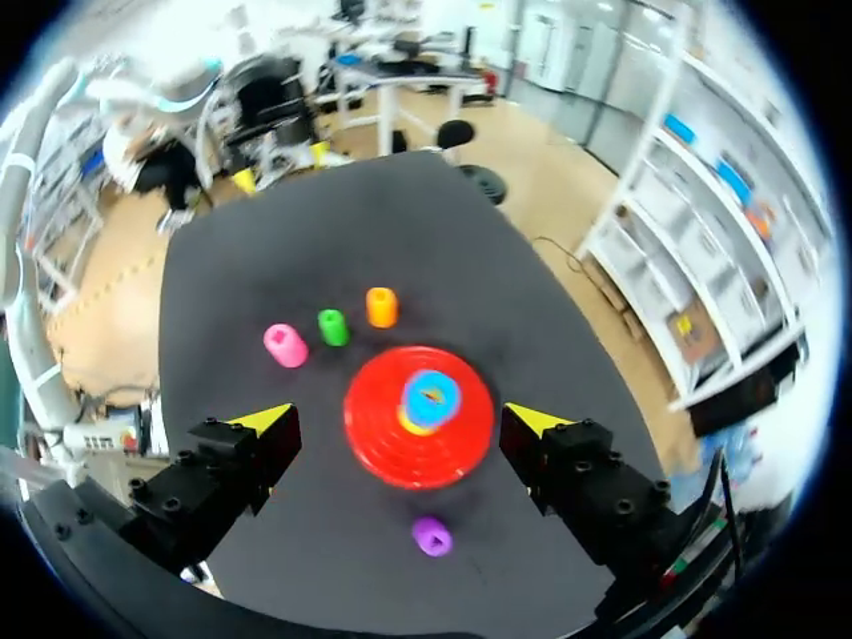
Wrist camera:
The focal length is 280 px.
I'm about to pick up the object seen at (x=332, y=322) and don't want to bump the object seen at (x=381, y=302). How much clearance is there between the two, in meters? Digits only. 0.033
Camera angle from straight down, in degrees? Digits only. 29
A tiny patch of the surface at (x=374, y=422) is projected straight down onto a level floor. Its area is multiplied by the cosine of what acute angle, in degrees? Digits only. 3
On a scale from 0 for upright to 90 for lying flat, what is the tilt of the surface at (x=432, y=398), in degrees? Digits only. 75
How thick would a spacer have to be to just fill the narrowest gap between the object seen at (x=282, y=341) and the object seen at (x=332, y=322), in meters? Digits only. 0.023
